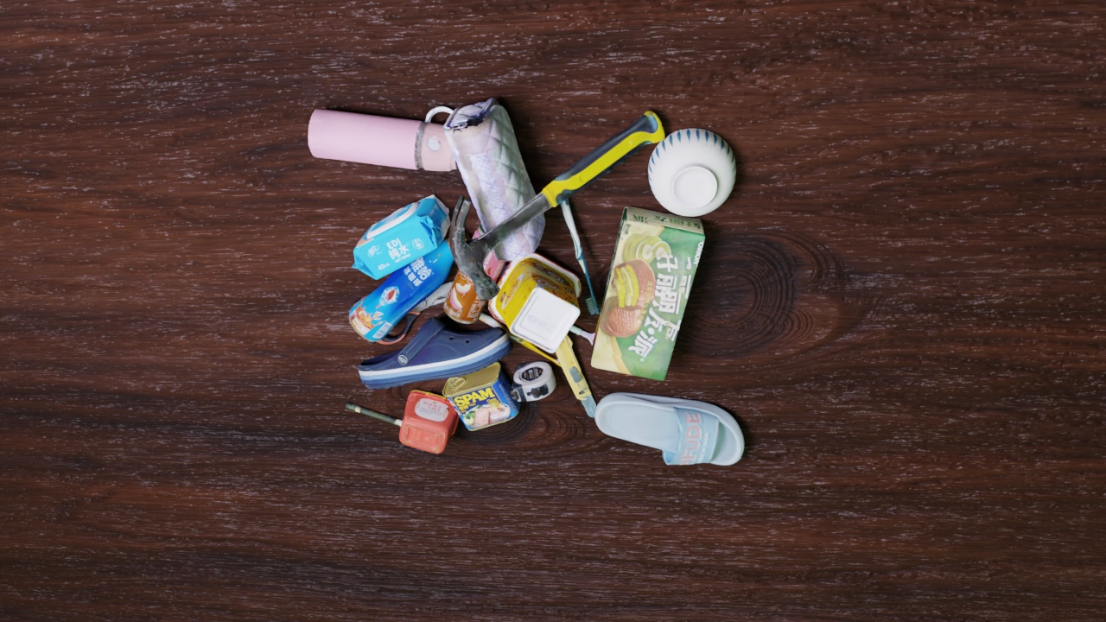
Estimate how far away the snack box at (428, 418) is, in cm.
131.0
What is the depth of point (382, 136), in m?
1.034
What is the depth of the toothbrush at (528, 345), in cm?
123.9
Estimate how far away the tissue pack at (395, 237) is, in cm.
112.7
